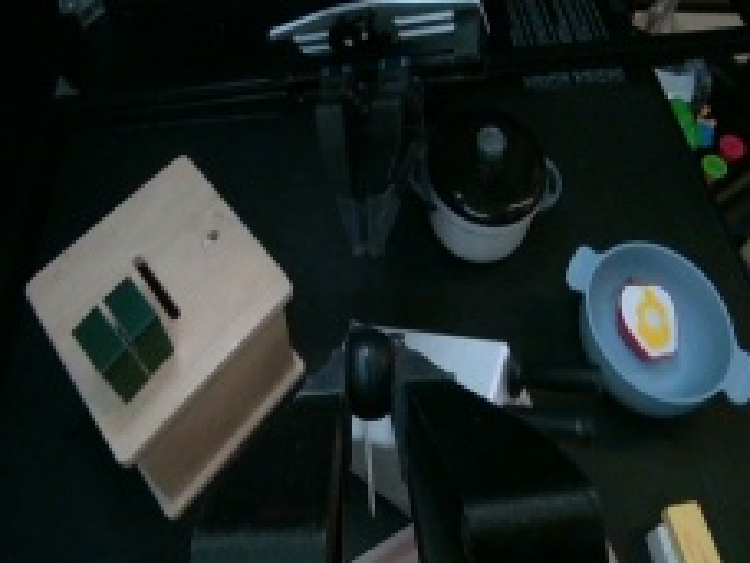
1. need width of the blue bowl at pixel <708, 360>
Approximately 12.2 cm.
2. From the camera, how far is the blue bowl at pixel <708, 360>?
Approximately 43.7 cm.
